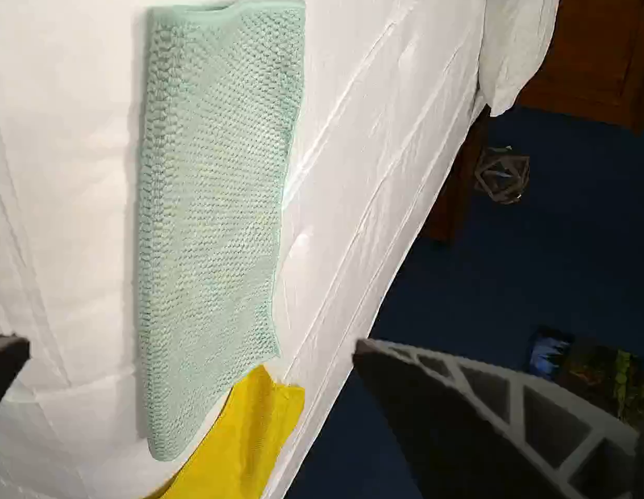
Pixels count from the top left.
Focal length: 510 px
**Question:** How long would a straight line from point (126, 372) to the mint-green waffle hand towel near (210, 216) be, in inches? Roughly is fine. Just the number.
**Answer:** 4

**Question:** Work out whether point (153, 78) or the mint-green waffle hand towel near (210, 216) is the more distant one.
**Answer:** mint-green waffle hand towel near (210, 216)

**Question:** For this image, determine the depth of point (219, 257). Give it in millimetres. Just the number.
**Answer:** 301

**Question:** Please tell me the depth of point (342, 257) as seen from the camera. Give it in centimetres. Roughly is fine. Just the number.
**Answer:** 69

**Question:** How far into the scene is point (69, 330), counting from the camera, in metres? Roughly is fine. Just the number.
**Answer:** 0.23

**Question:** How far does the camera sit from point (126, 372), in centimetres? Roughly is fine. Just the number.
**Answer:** 28

